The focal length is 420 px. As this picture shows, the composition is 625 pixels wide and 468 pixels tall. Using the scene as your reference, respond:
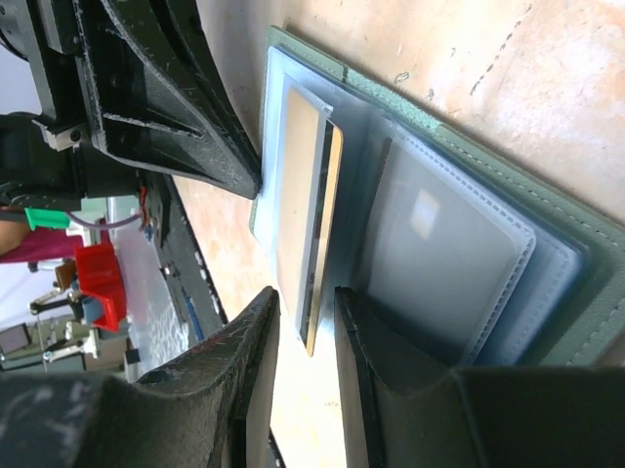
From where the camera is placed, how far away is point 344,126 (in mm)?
129

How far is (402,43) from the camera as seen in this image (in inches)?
4.68

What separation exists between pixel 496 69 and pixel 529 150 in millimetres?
20

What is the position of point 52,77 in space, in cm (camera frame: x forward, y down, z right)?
(18.9, -7.0, -11.6)

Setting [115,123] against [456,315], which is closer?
[456,315]

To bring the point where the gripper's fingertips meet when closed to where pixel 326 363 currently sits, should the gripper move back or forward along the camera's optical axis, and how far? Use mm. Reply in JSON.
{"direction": "forward", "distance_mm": 35}

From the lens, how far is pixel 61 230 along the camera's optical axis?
1410 millimetres

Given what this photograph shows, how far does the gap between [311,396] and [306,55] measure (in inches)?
6.00

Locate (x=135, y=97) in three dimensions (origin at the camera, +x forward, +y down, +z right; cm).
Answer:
(20.1, -6.5, -8.4)

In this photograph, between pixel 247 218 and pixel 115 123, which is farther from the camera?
pixel 247 218

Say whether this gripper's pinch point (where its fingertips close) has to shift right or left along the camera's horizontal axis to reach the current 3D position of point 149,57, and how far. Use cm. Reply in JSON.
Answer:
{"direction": "left", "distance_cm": 6.5}

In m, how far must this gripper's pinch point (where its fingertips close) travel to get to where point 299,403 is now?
0.095

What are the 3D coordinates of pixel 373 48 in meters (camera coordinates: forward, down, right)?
(0.130, -0.057, 0.019)

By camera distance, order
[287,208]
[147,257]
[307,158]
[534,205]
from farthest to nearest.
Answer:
[147,257]
[287,208]
[307,158]
[534,205]

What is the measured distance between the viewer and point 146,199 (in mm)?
455

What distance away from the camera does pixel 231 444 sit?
6.8cm

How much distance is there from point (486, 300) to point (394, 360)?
0.090ft

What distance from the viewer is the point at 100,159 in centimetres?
43.3

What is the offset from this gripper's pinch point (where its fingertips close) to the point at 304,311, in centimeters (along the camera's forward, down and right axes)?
(0.4, 0.7, -0.2)

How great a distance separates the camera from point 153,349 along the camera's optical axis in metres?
0.617

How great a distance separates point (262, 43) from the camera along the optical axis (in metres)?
0.195

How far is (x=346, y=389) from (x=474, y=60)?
9.0cm

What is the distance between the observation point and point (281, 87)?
16.3 centimetres

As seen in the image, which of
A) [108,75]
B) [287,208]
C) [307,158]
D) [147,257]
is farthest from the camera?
[147,257]

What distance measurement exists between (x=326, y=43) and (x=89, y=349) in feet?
10.364
